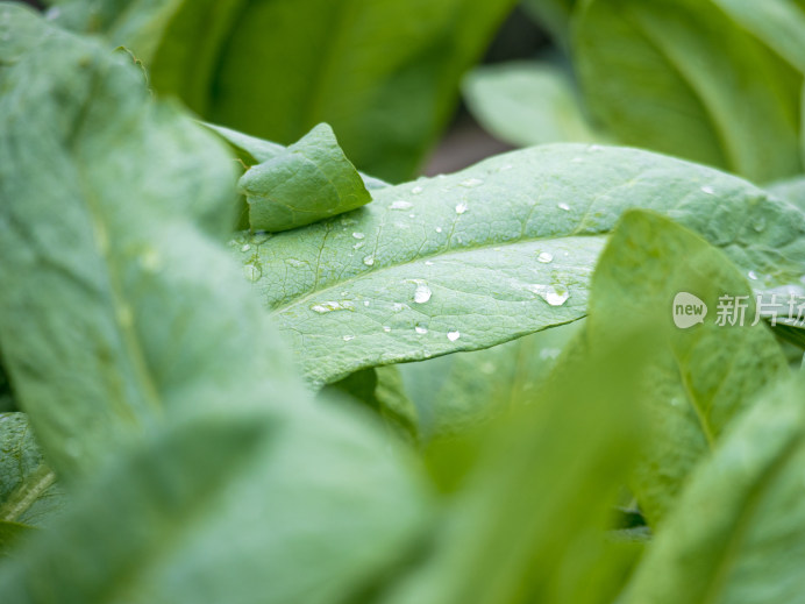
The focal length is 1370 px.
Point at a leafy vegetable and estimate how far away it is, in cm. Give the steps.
Position in the image: (503, 265)
Endpoints: (265, 298), (796, 210)
Apparent size = sqrt((796 - 265)^2 + (298 - 210)^2) = 538 px
True size: about 13.0 cm
Distance from the camera = focal length * true size / apparent size = 1370 * 13.0 / 538 = 33.1 cm
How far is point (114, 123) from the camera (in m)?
0.25
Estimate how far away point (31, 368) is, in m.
0.24
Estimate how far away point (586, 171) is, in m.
0.34
